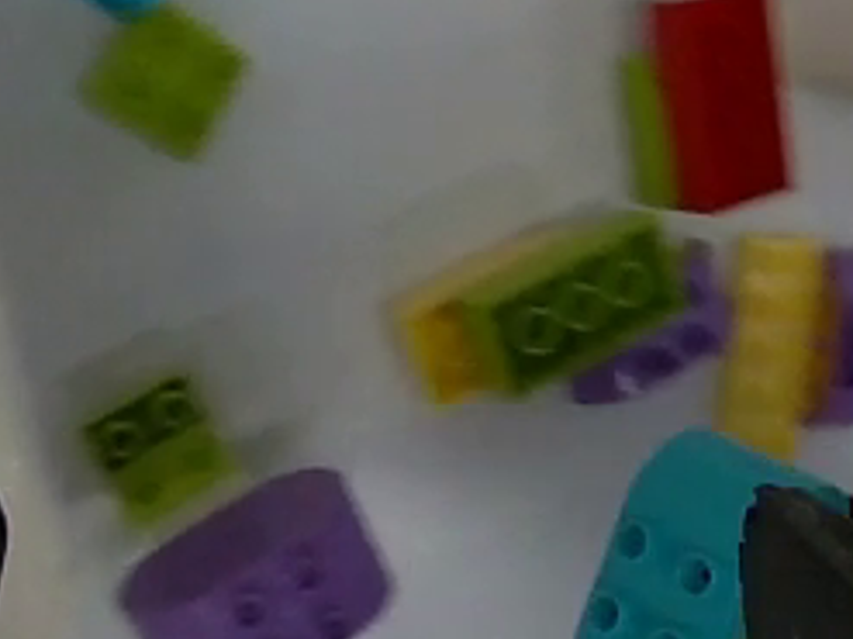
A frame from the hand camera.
> Find the distance between the small cube at (167, 74) and the camera. A rough figure will do. Reply in plain English.
Relative to the camera, the small cube at (167, 74) sits at a depth of 35 cm.
> check: width of the small cube at (167, 74) < 7 cm? True or false?
True
